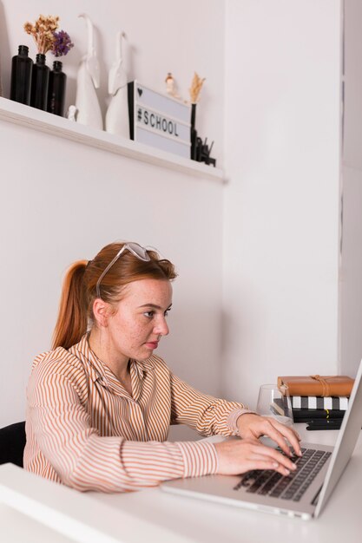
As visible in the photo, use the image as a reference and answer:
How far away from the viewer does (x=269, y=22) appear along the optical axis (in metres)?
2.55

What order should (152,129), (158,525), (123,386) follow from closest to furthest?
(158,525), (123,386), (152,129)

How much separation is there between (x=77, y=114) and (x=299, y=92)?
105 cm

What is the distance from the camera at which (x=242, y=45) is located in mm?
2641

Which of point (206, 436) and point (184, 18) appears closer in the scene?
point (206, 436)

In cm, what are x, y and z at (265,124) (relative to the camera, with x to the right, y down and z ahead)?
(38, -67, 254)

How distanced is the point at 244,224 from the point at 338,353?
2.38 feet

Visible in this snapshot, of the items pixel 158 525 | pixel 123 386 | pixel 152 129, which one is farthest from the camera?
pixel 152 129

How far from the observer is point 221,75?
8.79 feet

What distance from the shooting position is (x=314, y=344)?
7.72 feet

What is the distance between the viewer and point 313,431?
142 cm

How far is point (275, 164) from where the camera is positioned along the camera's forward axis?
2502 millimetres

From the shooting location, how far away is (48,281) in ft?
6.04

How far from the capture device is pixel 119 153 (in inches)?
82.1

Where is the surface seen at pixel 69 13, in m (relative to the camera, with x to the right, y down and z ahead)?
(-0.39, -0.90, 1.95)

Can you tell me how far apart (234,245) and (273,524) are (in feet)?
6.32

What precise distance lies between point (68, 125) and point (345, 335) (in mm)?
1370

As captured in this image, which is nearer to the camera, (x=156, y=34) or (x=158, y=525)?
(x=158, y=525)

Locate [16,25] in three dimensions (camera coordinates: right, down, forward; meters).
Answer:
(-0.52, -0.78, 1.78)

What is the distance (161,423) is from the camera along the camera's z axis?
4.92 ft

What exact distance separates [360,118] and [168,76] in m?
0.82

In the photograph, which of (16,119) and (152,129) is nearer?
(16,119)

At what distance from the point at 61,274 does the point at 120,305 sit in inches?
21.4
